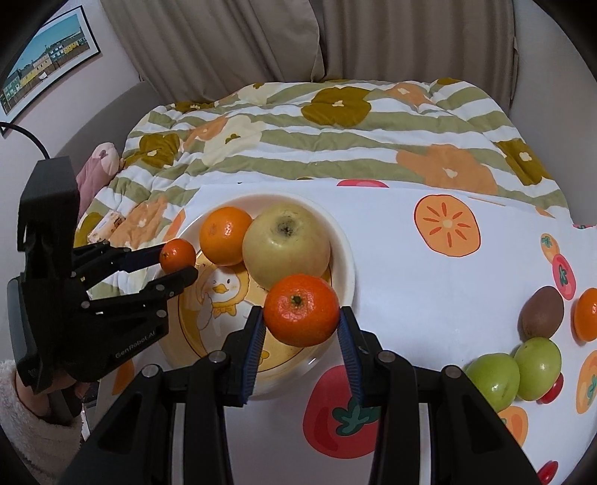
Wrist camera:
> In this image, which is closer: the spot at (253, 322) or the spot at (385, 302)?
The spot at (253, 322)
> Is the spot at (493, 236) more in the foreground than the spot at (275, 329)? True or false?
False
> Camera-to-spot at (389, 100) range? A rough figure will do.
576 millimetres
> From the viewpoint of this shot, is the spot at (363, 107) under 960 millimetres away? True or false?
True
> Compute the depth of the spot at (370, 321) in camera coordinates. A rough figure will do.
179 millimetres
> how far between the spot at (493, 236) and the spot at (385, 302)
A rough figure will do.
156 millimetres
